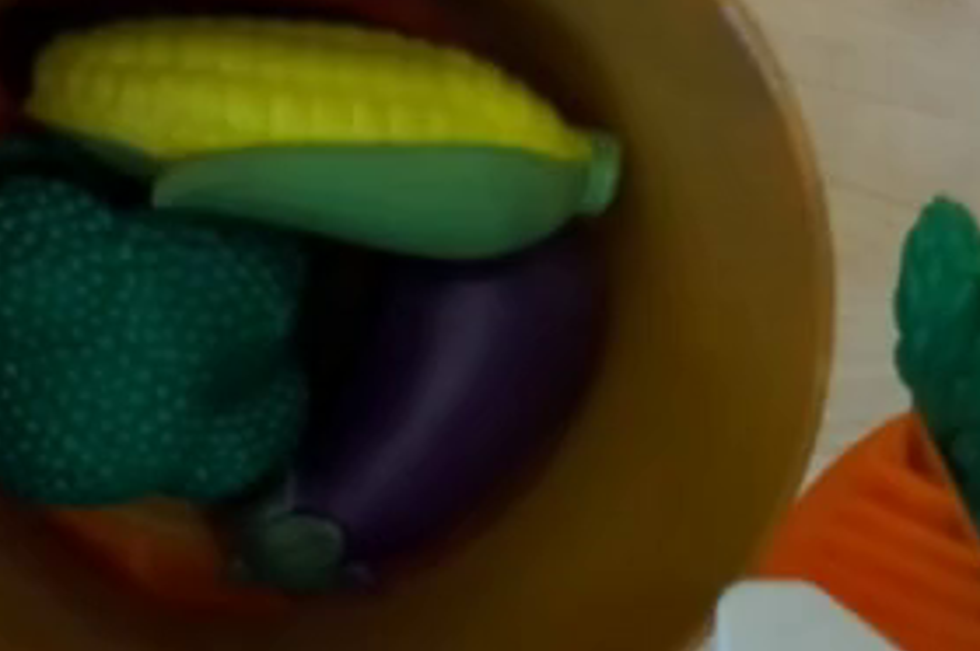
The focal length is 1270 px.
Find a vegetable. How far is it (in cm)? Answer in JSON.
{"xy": [474, 365], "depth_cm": 24.8}
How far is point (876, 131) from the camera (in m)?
0.351
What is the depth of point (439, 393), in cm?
24.8
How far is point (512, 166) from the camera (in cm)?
22.0
